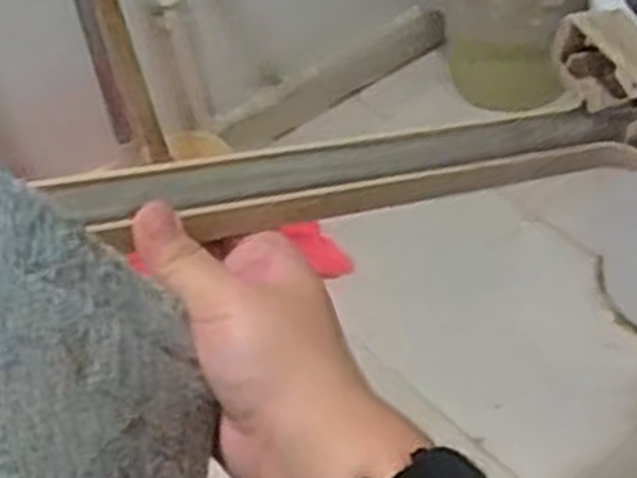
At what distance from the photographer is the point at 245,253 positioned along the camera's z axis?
16.99 inches

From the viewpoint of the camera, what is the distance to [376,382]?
1152 mm

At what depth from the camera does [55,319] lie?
1.072ft

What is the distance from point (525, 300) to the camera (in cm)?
116.1

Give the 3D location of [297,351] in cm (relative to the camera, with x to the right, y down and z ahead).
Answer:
(-0.7, 4.2, 38.8)

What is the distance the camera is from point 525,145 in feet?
1.764

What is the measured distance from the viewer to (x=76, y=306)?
337mm

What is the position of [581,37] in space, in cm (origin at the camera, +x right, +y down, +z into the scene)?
(14.5, -11.1, 54.1)

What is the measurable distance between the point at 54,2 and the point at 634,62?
75.4 cm

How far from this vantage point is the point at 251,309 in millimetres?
395

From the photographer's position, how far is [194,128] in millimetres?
1306

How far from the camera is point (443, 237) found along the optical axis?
49.52 inches

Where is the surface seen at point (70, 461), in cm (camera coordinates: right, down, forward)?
(-7.1, 6.5, 31.1)
